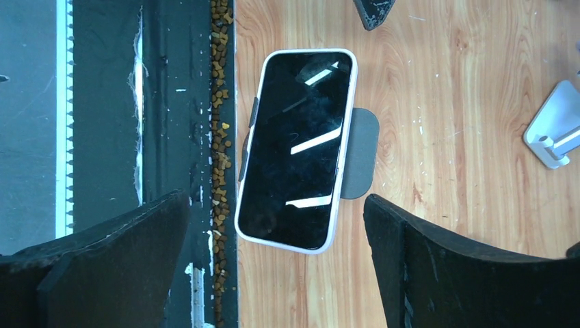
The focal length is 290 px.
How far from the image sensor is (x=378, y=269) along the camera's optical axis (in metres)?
0.12

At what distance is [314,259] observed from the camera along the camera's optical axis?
30.1cm

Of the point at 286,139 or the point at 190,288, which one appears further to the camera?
the point at 190,288

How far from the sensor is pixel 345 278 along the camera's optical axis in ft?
1.01

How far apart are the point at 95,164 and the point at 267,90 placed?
0.532 ft

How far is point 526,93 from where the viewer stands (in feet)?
1.24

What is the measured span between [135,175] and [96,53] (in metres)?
0.11

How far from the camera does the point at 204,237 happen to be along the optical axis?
277mm

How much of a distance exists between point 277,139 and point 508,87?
0.34 meters

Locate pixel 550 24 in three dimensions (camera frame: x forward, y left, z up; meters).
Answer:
(0.392, -0.355, 0.185)

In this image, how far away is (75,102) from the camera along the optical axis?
0.819 feet

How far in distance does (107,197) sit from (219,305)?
14.6cm

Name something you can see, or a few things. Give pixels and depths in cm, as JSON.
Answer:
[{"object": "phone", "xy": [294, 151], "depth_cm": 21.5}]

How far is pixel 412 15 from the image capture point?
0.34 m

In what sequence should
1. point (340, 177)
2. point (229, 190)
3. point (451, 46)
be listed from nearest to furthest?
point (340, 177)
point (229, 190)
point (451, 46)

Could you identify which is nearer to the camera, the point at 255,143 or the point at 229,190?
the point at 255,143

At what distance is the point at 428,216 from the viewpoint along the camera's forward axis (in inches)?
13.24

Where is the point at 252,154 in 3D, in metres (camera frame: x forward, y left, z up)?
(0.225, 0.026, 0.006)
